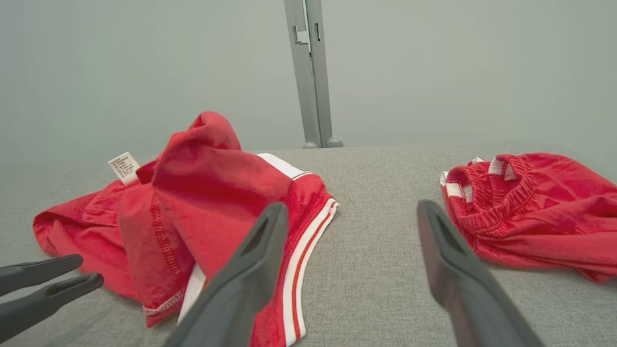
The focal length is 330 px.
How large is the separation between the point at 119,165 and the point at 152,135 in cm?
51.4

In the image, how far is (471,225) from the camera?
9.87 inches

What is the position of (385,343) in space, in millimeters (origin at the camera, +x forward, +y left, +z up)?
(210, -52, -114)

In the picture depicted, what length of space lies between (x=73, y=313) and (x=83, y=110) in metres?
0.730

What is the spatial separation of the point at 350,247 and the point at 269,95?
541 mm

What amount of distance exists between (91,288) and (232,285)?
17.5 cm

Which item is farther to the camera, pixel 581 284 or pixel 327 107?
pixel 327 107

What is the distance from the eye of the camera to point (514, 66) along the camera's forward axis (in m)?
0.652

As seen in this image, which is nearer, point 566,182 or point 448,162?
point 566,182

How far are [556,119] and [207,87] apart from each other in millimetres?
800

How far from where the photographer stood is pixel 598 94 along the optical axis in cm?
65.1

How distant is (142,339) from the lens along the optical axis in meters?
0.237

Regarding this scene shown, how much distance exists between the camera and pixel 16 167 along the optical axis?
56.7cm

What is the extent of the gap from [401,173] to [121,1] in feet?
2.228

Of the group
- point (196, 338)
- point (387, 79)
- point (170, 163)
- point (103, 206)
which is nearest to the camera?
point (196, 338)

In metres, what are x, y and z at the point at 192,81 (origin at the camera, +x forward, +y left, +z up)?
(0.763, 0.258, 0.205)

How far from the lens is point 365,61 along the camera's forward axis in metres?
0.696

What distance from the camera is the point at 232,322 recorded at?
2.65 inches

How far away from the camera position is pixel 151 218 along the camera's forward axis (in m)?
0.226

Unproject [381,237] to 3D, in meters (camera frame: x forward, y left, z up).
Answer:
(0.293, -0.068, -0.059)

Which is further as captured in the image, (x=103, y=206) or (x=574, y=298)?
(x=103, y=206)

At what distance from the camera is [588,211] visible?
9.64 inches

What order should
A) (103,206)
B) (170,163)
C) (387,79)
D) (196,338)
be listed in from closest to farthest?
(196,338)
(170,163)
(103,206)
(387,79)
